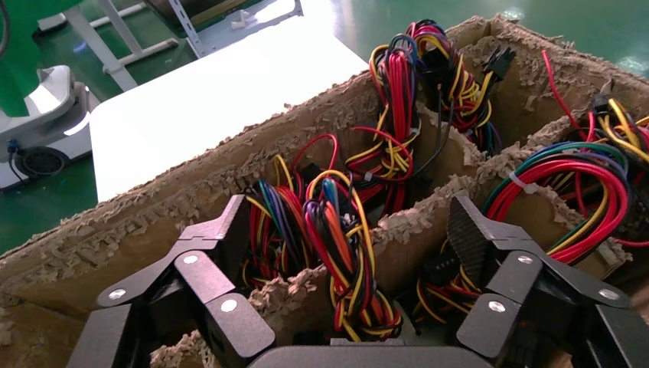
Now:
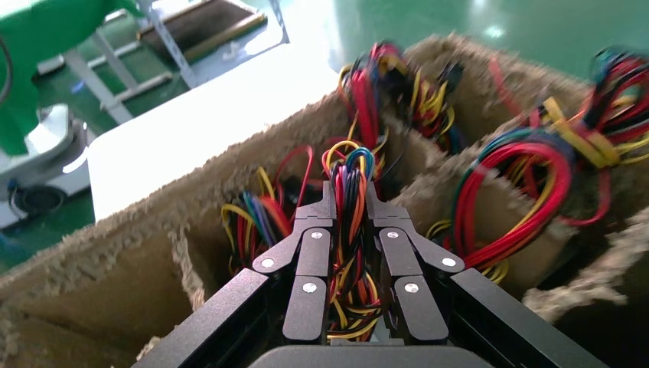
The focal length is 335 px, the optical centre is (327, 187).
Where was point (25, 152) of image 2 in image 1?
[26, 113]
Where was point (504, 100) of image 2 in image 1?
[552, 95]
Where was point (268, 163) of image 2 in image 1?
[286, 149]
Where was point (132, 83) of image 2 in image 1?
[136, 47]
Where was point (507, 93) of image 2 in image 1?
[556, 87]
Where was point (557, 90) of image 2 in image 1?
[619, 88]
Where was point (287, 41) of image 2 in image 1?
[299, 11]
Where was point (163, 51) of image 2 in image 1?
[169, 14]
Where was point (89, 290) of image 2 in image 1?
[88, 276]
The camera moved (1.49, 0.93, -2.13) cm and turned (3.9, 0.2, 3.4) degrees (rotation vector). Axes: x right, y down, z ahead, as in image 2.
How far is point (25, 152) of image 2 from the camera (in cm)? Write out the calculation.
Match in image 1: (26, 113)
Lens distortion: small
With the camera's turn undone = (26, 113) rotated by (-3.9, -0.2, -3.4) degrees = (24, 154)
Parallax in y = 154 − 152 = 2 px, too small to triangulate
Depth ≈ 110.3 cm
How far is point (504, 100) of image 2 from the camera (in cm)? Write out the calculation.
Match in image 1: (552, 95)
Lens distortion: small
With the camera's turn undone = (552, 95) rotated by (-3.9, -0.2, -3.4) degrees = (541, 106)
Parallax in x = 541 − 504 = 37 px
Pixels from centre = 541 − 327 = 214 px
Depth = (focal length × move right − pixels from centre × move ahead) / parallax = (335 × 1.49 − 214 × (-2.13)) / 37 = (499.15 − (-455.82)) / 37 = 954.97 / 37 = 25.8 cm
